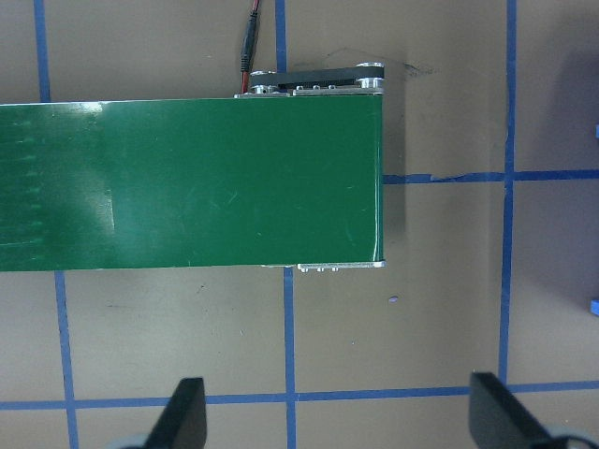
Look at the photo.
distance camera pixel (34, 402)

48 cm.

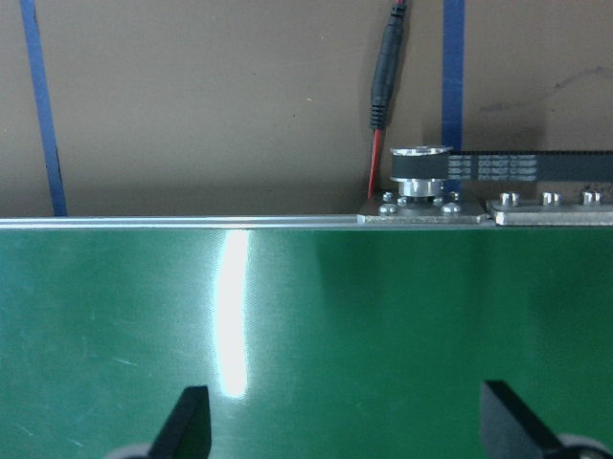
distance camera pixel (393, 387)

19 cm.

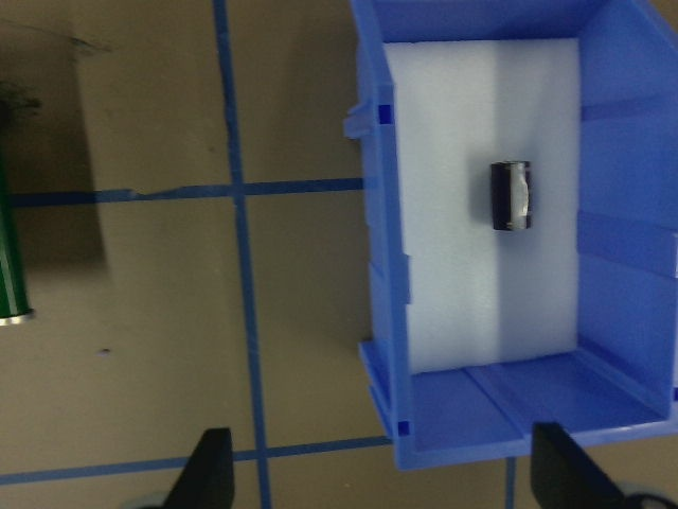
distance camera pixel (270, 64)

38 cm.

